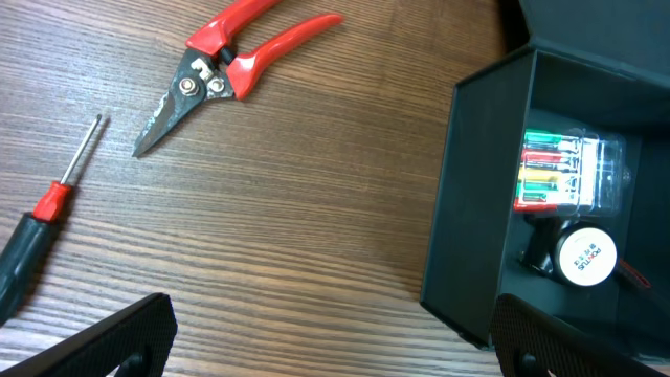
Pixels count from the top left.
Operator: Gripper needs to face the box seen at [584, 78]. What's the shift across and up/down?
Options: 16.5 cm to the right, 4.1 cm down | 16.5 cm to the left, 4.1 cm down | 16.5 cm to the left, 4.1 cm up | 16.5 cm to the right, 4.1 cm up
Robot: 16.5 cm to the right, 4.1 cm up
Operator: Gripper needs to face the pliers seen at [203, 84]. What's the shift across and up/down?
Options: 8.7 cm to the left, 3.6 cm down | 8.7 cm to the right, 3.6 cm down | 8.7 cm to the right, 3.6 cm up | 8.7 cm to the left, 3.6 cm up
Robot: 8.7 cm to the left, 3.6 cm up
Operator: how far left or right do the fingers have to go to be in line with the screwdriver seen at [36, 231]
Options: 18.1 cm to the left | 18.1 cm to the right
Robot: 18.1 cm to the left
Operator: How far forward, along the gripper's axis, is the screwdriver seen at [36, 231] from the tips of the jaws?
Options: 10.1 cm | 31.0 cm | 17.7 cm
Robot: 10.1 cm
Operator: How far must the end effector move forward until its tips are level with the box seen at [584, 78]?
Options: 3.4 cm | 7.5 cm | 16.2 cm
Robot: 16.2 cm
